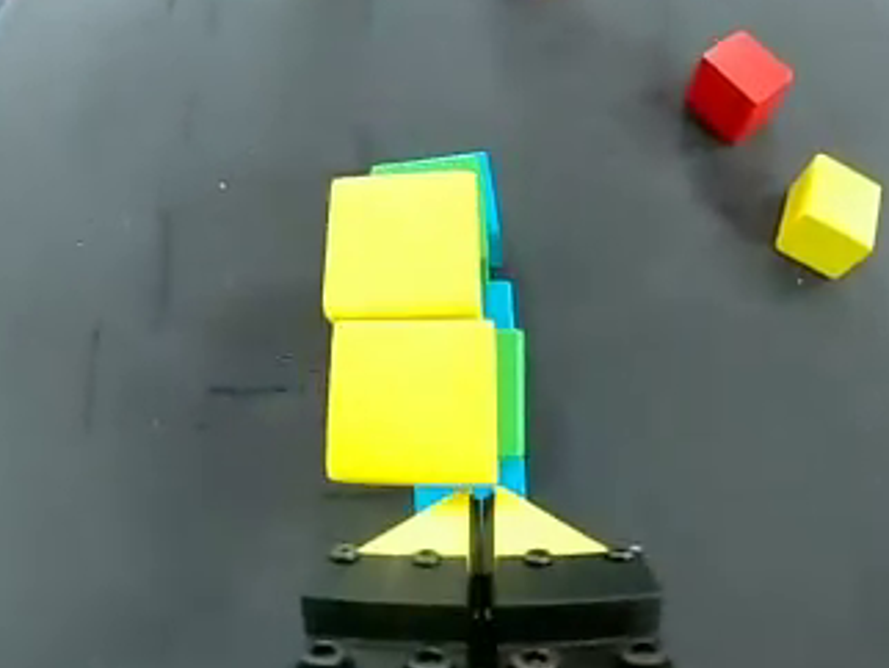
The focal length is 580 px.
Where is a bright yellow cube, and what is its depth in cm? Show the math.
Location: (407, 233)
Endpoints: (327, 249), (481, 243)
Size in pixels = sqrt((481 - 327)^2 + (249 - 243)^2) = 154 px
Real size: about 3.1 cm
Distance = focal length * real size / size in pixels = 580 * 3.1 / 154 = 11.7 cm
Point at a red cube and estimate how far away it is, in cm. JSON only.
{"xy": [738, 89], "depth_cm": 20.4}
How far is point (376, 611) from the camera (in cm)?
7.1
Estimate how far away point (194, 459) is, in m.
0.18
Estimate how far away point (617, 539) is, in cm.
17.3
